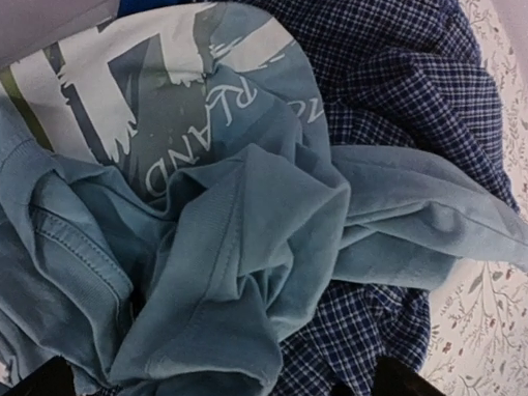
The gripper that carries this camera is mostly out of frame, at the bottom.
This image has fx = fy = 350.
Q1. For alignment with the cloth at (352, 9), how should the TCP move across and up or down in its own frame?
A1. 7.5cm to the right, 11.2cm up

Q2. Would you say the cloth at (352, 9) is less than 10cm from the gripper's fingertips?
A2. No

